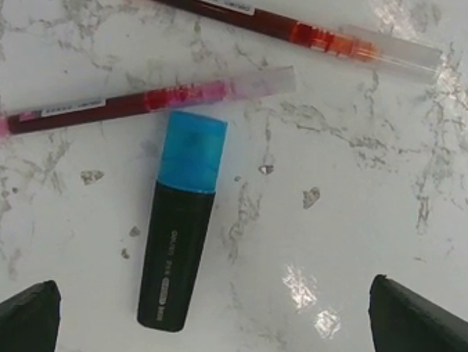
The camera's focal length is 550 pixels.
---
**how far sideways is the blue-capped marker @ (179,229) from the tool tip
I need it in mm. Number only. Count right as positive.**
-16

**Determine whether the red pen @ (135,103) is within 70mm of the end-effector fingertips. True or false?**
False.

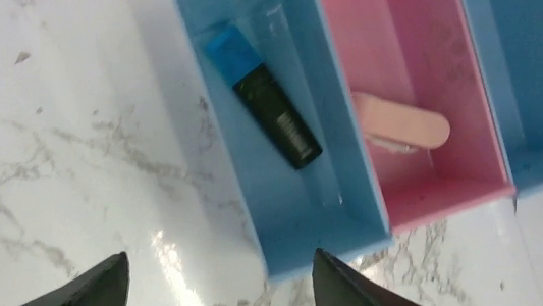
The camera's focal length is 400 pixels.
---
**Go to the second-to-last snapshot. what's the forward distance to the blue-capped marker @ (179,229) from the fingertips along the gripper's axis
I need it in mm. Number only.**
75

